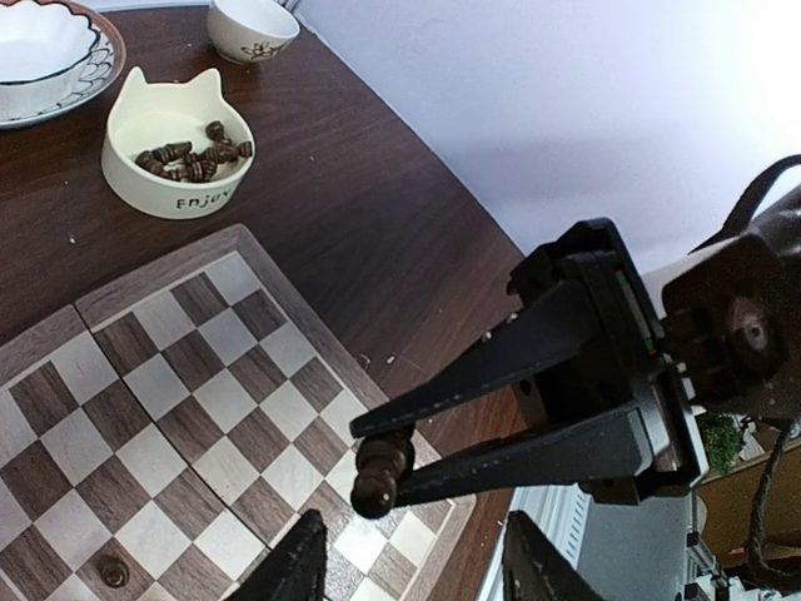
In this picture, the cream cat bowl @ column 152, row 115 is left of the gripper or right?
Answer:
left
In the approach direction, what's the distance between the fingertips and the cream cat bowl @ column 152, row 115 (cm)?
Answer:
27.1 cm
